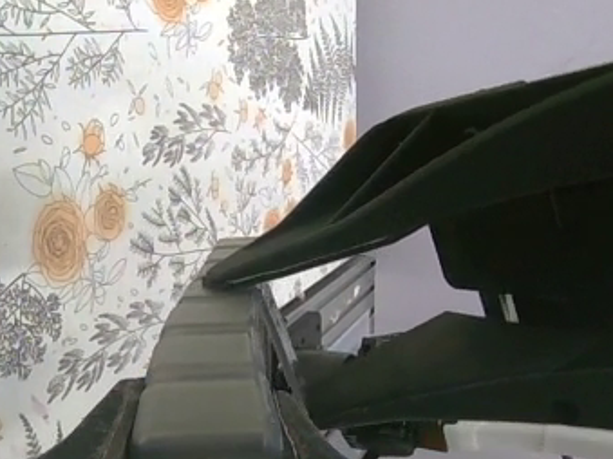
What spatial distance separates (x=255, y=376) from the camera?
0.416 feet

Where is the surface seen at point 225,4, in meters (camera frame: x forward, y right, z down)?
(0.481, -0.055, -0.146)

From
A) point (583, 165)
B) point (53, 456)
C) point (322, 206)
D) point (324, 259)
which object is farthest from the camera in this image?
point (322, 206)

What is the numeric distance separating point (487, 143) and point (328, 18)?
53.1cm

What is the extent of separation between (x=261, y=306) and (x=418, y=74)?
64.0 centimetres

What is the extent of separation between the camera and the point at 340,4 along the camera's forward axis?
706 mm

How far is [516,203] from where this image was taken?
0.204 m

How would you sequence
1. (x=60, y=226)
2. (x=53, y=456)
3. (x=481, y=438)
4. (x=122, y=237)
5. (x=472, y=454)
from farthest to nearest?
1. (x=472, y=454)
2. (x=481, y=438)
3. (x=122, y=237)
4. (x=60, y=226)
5. (x=53, y=456)

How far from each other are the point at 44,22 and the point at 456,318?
0.219m

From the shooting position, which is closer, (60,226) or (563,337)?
(563,337)

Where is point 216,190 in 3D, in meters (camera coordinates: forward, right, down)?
(0.474, -0.061, -0.025)

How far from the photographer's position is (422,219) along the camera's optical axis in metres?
0.179

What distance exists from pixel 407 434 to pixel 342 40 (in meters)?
0.391

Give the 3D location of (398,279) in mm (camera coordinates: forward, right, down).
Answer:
(844, 105, 60)

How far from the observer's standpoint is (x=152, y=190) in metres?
0.401

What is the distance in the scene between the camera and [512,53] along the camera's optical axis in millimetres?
751

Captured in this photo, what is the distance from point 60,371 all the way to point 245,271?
18.2 centimetres

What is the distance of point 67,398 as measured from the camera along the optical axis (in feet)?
1.084

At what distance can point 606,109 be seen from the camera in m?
0.157

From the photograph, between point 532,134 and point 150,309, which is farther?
point 150,309

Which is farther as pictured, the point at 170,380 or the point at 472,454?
the point at 472,454

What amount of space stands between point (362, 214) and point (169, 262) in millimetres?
258

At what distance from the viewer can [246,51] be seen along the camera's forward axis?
0.514 metres
